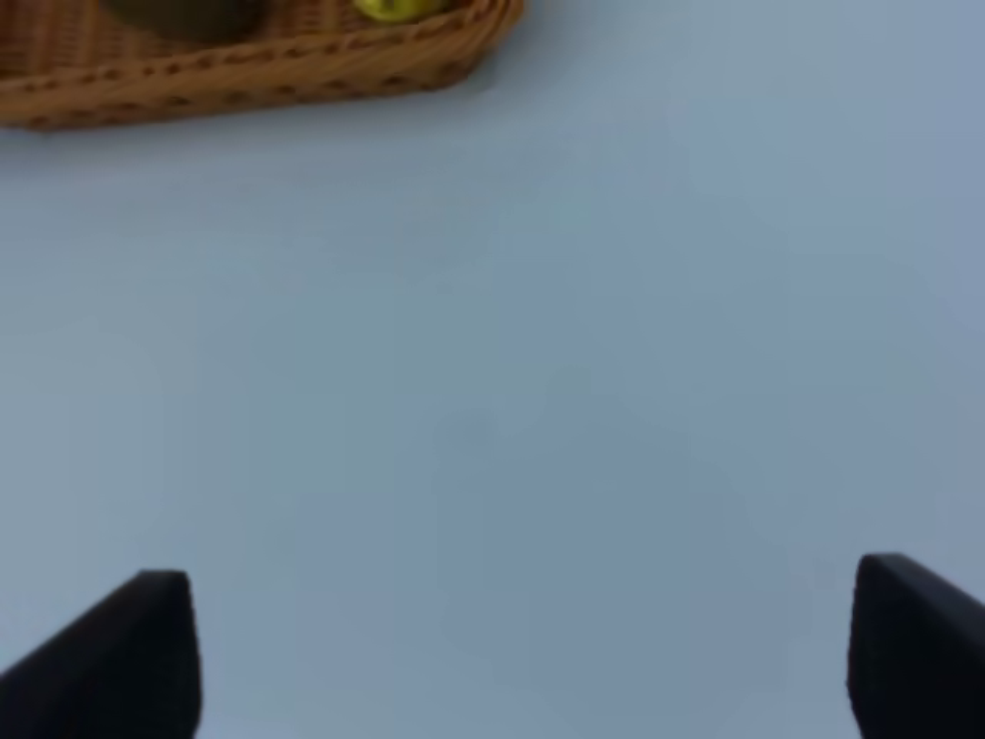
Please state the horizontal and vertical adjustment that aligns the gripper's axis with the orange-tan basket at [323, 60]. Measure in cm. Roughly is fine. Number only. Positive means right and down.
-6, -4
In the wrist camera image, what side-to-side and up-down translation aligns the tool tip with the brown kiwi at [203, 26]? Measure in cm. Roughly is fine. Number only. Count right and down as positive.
-12, -5
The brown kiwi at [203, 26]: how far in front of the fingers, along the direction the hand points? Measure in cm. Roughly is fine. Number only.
33
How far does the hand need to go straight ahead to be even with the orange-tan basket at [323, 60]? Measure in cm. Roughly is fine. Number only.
28
